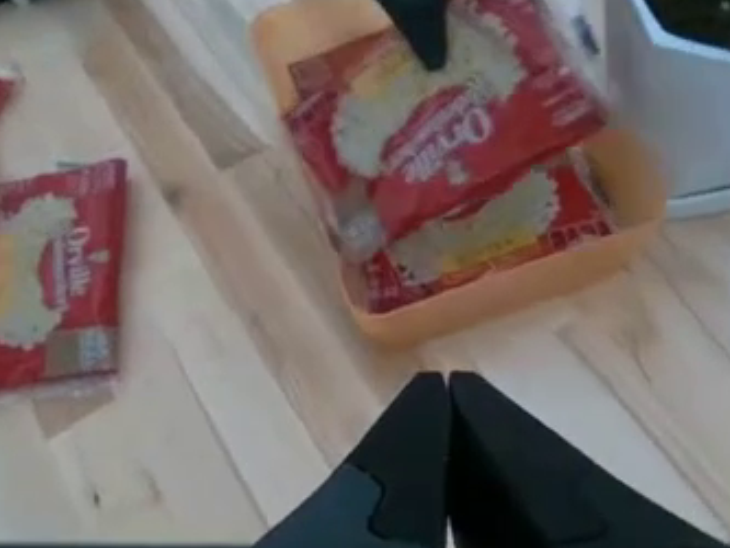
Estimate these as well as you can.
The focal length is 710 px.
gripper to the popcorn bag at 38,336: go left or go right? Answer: left
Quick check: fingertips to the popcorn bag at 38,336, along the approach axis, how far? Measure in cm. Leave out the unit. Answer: 31.1
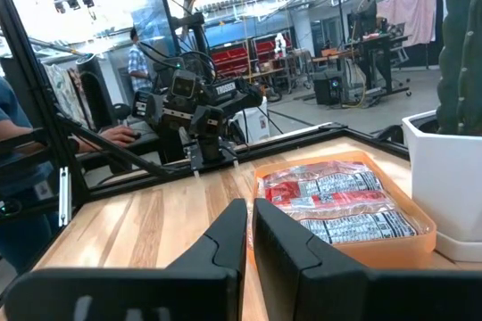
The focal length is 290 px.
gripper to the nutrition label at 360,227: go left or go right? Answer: right
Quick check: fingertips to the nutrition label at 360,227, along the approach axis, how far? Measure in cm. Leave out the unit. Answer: 16.0
